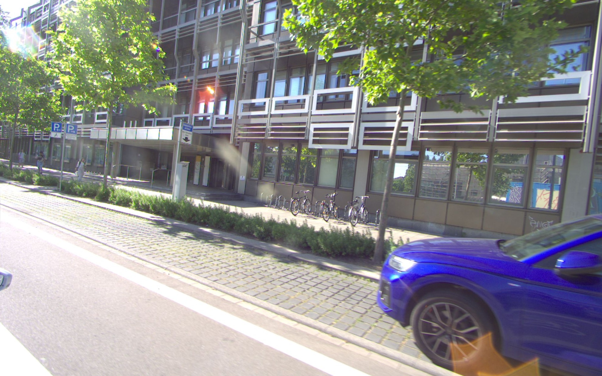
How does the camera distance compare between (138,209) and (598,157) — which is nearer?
(138,209)

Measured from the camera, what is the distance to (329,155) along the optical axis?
15.5 m

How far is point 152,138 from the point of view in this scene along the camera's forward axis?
59.0 feet

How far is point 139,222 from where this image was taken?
352 inches

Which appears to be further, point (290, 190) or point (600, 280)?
point (290, 190)

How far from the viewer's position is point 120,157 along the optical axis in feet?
86.9

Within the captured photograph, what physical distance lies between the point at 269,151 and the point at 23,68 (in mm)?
15491

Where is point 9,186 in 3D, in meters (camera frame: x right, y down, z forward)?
(-14.03, -0.45, 14.80)

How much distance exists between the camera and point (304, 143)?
52.6ft

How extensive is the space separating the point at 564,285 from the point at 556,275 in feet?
0.29

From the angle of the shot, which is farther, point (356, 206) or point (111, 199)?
point (356, 206)

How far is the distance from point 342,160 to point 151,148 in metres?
16.8

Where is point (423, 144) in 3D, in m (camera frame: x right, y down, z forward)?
(4.98, -2.05, 12.70)

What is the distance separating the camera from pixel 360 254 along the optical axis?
690 centimetres

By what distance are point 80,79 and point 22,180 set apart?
10171 mm

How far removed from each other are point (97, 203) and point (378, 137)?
37.8 feet

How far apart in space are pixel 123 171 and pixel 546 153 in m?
28.7

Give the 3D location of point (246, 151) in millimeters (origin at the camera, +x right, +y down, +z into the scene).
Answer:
(-3286, -2544, 18249)

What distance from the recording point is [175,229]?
8.30 metres

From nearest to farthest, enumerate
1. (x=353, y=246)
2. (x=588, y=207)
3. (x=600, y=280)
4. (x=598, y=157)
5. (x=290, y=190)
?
(x=600, y=280), (x=353, y=246), (x=588, y=207), (x=598, y=157), (x=290, y=190)

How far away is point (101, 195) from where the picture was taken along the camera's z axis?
39.6 ft

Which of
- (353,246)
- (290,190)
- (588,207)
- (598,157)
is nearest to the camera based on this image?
(353,246)

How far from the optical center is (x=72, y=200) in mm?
11667
